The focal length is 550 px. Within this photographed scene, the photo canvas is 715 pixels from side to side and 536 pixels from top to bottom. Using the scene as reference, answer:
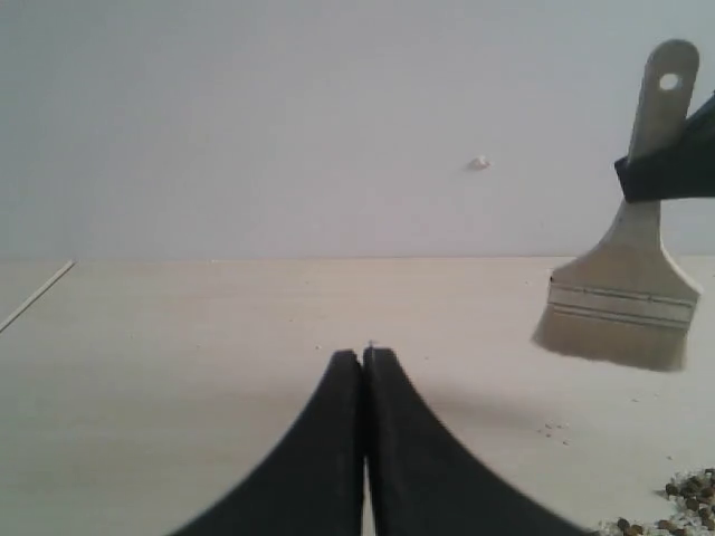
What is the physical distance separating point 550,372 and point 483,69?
0.328 meters

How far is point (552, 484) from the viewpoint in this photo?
37.1cm

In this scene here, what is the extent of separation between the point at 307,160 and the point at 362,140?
0.228 feet

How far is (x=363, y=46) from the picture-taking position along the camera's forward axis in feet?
1.951

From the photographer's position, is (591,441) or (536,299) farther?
(536,299)

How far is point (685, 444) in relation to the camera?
15.79 inches

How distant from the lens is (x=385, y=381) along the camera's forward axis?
9.9 centimetres

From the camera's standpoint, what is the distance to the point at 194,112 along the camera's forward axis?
24.76 inches

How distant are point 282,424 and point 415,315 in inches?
7.91

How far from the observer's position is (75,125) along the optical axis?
0.637m

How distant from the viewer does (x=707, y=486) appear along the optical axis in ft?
1.198

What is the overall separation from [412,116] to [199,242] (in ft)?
1.022

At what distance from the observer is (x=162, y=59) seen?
23.73 inches

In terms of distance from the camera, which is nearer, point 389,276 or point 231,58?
point 231,58

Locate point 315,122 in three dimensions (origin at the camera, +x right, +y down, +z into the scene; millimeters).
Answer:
(-46, -139, 633)

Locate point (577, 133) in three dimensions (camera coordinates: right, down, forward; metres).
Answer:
(0.255, -0.126, 0.637)

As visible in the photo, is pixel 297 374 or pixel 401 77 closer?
pixel 297 374
